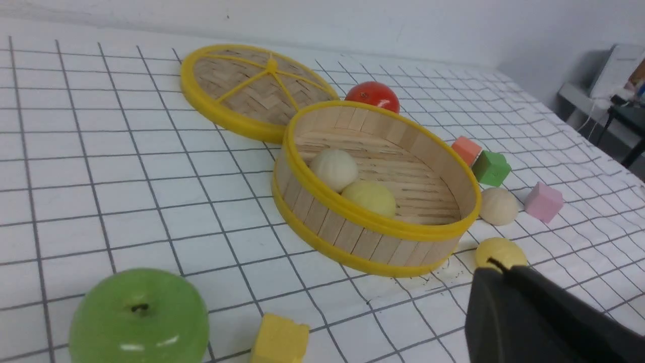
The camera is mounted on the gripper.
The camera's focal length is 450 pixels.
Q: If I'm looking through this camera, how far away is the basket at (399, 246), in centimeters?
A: 40.6
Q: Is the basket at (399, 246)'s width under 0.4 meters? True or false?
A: true
